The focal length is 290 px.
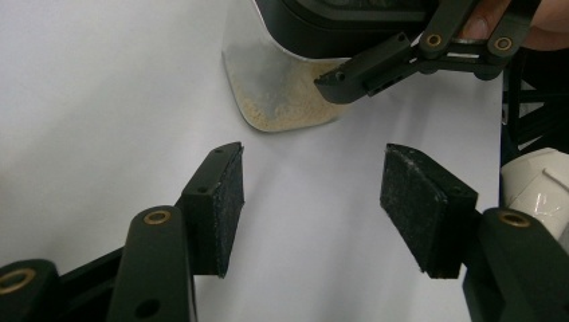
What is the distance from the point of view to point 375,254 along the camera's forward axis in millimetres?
165

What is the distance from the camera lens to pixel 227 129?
16.7cm

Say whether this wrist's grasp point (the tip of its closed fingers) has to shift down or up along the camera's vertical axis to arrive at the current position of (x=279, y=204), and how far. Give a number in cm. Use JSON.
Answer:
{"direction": "down", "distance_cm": 2.2}

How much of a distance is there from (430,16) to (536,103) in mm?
1461

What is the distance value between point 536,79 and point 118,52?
5.040ft

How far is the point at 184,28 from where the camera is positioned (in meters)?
0.18

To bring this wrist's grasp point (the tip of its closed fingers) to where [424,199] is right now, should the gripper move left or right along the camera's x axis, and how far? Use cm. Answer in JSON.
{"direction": "right", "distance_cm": 2.8}

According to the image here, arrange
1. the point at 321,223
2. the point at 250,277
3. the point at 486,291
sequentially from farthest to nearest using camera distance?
the point at 321,223 → the point at 250,277 → the point at 486,291

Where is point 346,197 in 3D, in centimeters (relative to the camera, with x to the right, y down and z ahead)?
(3.7, 2.2, 17.4)

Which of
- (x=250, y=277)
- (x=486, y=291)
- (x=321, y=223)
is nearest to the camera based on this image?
(x=486, y=291)

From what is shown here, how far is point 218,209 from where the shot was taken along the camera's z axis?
7.5cm

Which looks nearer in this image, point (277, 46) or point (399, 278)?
point (277, 46)

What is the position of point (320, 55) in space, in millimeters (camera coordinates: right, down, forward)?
(14, -42, 115)

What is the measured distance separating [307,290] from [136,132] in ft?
0.39

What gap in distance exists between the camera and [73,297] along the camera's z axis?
6.1cm

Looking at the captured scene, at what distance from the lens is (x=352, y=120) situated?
0.20m

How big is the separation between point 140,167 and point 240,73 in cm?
7.1

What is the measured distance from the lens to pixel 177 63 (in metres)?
0.17

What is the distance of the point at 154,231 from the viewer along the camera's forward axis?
65 millimetres

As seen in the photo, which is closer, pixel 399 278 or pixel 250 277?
pixel 250 277

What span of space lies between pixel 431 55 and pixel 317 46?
4.4cm

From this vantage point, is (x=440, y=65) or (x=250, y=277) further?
(x=250, y=277)

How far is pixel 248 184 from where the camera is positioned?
15.8 cm

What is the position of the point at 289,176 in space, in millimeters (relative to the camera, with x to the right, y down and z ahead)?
(3, 9, 168)

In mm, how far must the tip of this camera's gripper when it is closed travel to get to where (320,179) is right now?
63

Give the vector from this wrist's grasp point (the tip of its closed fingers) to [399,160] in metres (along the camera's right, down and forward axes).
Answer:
(0.027, -0.002, -0.018)

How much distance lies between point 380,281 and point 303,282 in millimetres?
45
